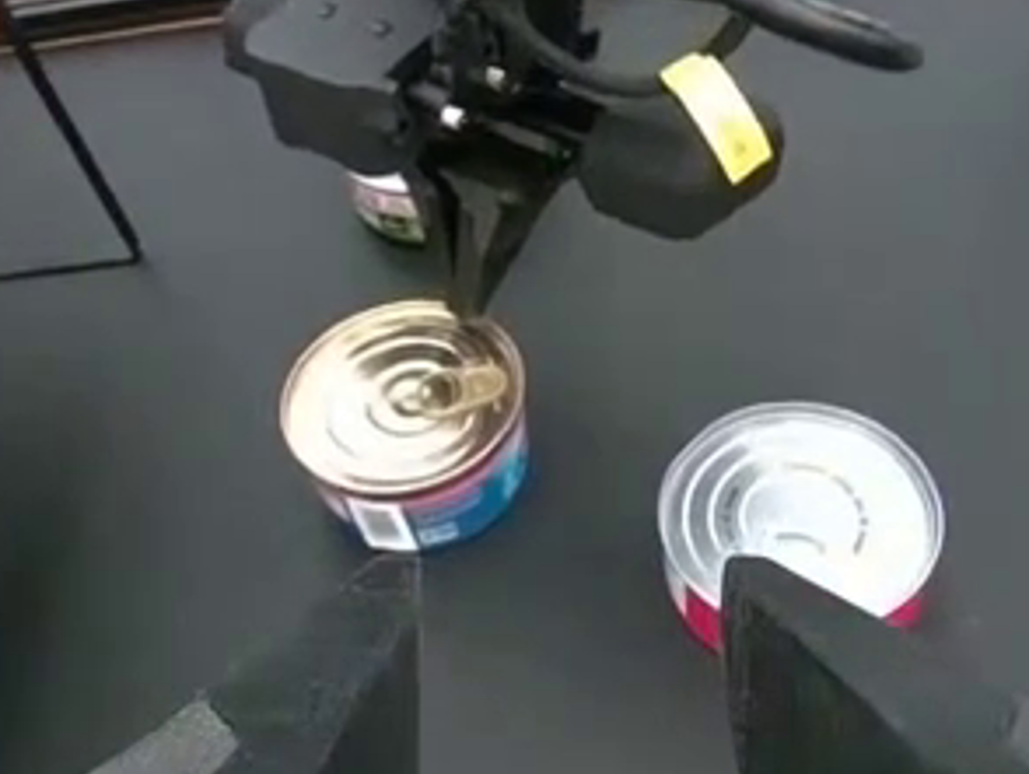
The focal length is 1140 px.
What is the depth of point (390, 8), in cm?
31.5
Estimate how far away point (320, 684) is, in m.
0.077
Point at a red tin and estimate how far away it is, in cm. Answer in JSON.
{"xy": [803, 516], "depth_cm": 36.5}
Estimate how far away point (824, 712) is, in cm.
8.1
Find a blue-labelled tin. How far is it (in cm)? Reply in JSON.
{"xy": [411, 425], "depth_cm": 40.2}
